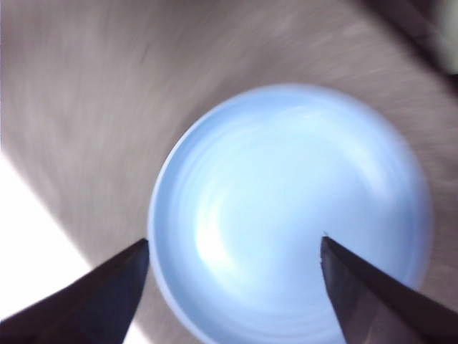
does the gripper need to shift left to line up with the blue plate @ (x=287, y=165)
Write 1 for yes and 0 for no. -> 0
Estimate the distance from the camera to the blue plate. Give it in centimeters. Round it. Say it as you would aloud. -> twenty-six centimetres
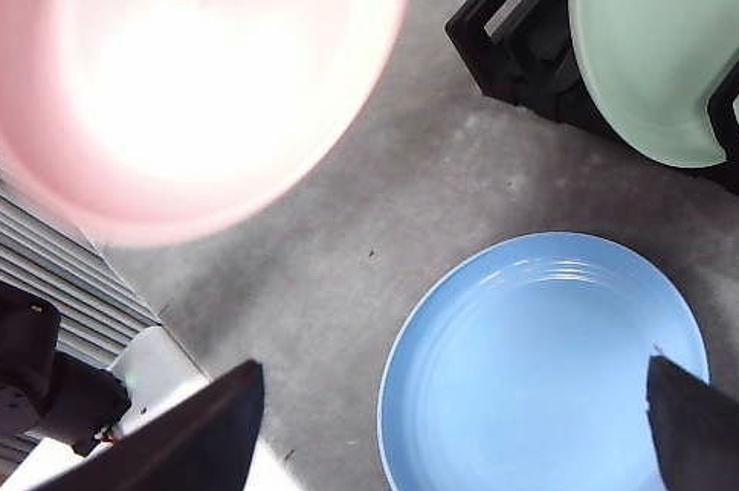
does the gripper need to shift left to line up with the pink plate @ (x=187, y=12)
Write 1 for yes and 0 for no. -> 1
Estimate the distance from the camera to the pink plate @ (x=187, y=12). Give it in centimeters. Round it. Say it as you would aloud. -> thirty centimetres
